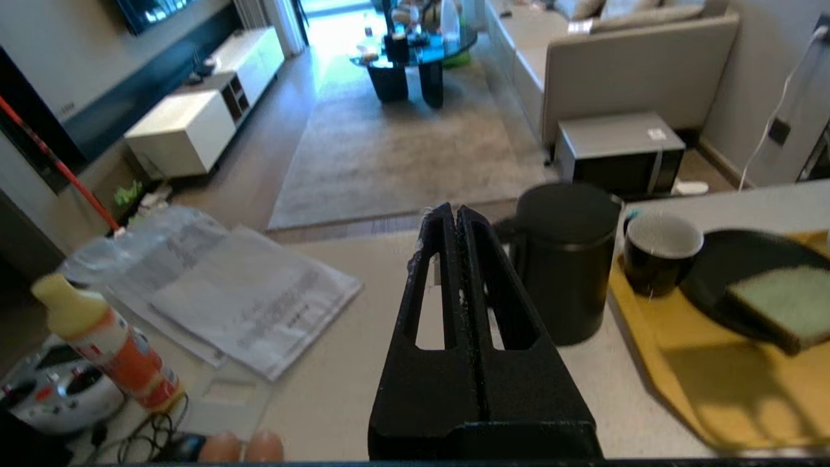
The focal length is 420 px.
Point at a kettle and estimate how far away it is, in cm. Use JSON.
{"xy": [557, 234], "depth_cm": 47.1}
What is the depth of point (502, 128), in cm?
255.2
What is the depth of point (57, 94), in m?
2.060
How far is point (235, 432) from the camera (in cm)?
53.7
